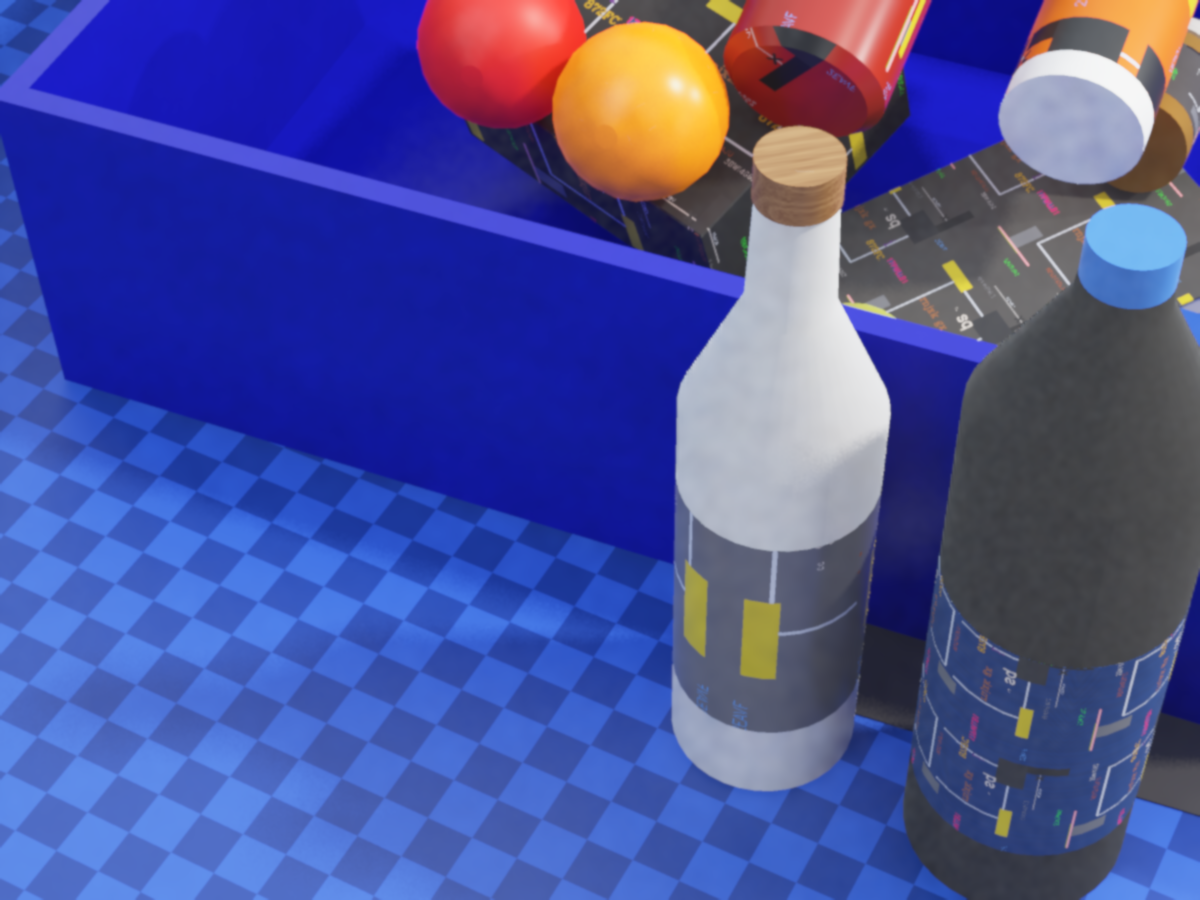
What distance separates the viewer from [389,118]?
122.2cm

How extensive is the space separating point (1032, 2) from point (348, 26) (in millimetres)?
370

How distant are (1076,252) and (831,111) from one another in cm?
13.6

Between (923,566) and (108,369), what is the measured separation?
15.60 inches

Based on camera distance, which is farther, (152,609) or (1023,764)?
(152,609)

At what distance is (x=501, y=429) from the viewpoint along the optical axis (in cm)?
99.2

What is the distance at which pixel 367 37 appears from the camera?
1270 mm

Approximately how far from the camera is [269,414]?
1050 millimetres

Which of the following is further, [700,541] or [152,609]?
[152,609]

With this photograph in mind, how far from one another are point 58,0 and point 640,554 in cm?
53.1

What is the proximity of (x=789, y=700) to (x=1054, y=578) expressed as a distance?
0.168 m

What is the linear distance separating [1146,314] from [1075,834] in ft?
0.797

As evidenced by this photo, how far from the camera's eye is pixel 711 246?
3.405 ft

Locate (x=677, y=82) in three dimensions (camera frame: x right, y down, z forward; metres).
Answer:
(0.033, -0.157, 0.979)

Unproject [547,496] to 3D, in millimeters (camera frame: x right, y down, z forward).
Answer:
(-23, 21, 1012)

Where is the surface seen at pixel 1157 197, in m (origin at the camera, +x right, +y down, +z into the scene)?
(0.257, -0.116, 1.055)

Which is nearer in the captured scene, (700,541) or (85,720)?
(700,541)

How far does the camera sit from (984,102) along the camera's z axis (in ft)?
4.019

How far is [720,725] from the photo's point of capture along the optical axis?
2.970ft

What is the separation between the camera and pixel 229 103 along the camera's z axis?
115.1cm

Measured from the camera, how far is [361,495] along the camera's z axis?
1.043 m

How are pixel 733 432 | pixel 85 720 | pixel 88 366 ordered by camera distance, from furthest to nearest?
pixel 88 366 > pixel 85 720 > pixel 733 432

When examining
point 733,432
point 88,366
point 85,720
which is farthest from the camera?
point 88,366
